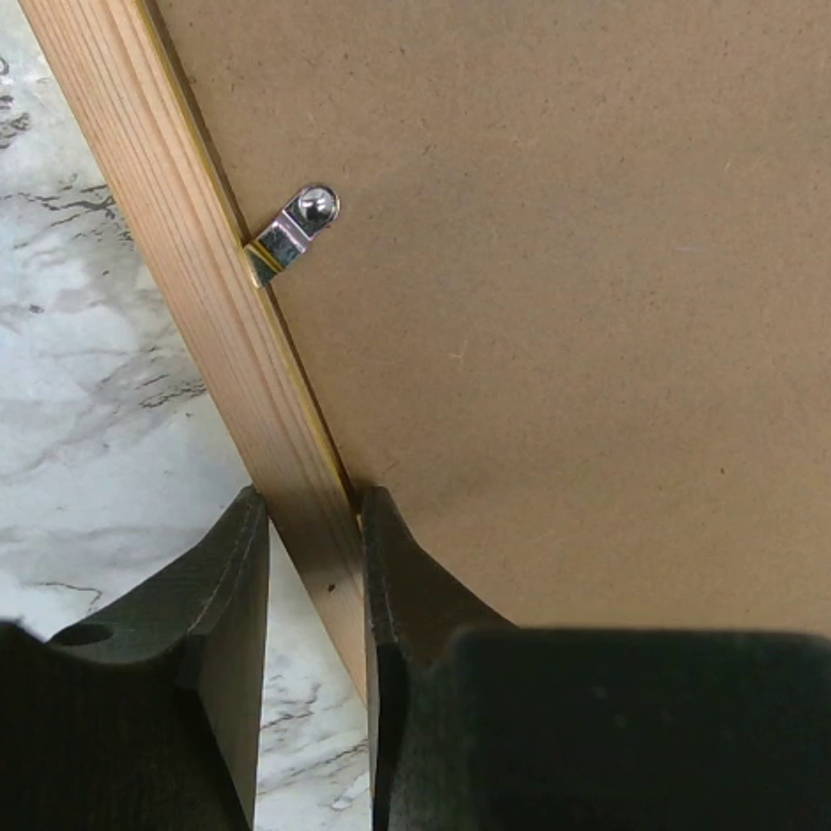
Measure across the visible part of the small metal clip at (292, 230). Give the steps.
Actual span ≈ 2.0 cm
Edges: (253, 270), (332, 191)
Apparent span = √((332 − 253)² + (270 − 191)²) = 112 px
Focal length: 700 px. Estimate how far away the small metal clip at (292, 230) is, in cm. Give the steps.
Depth = focal length × actual span / apparent span = 700 × 2.0 / 112 = 12.5 cm
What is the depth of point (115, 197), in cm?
11.4
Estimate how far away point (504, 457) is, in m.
0.154
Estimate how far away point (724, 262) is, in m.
0.140
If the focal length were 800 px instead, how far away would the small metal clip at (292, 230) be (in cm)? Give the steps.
Depth = focal length × actual span / apparent span = 800 × 2.0 / 112 = 14.3 cm
